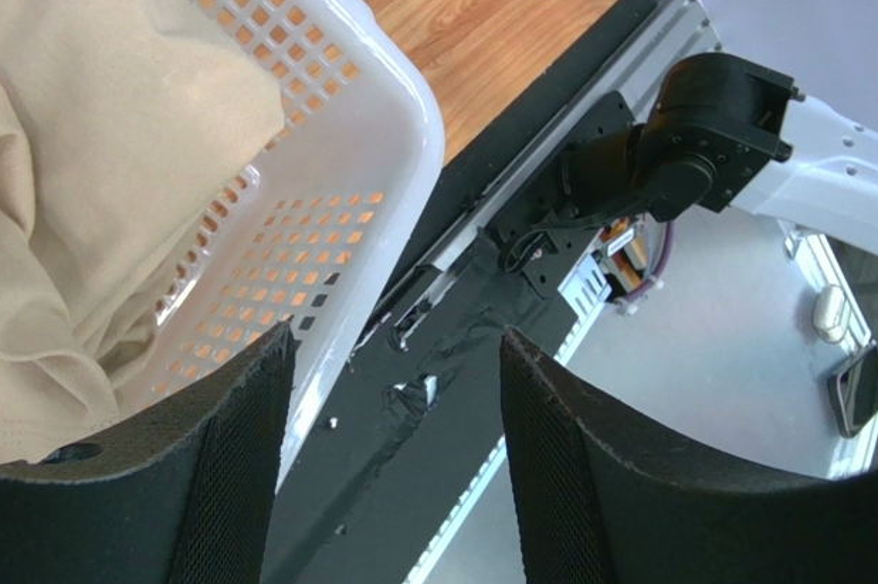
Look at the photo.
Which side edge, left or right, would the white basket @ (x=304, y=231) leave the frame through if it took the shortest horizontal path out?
left

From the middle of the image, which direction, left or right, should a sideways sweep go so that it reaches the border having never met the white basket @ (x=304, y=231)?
right

